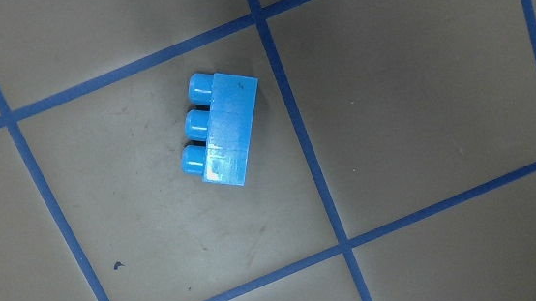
Test: the blue brick width greater than 10 cm? Answer yes or no.
Answer: no
Camera distance of the blue brick? No need to be exact.
Answer: 40 cm from the camera.
What is the longest measurement of the blue brick? No need to be exact.
Answer: 10 cm end to end.
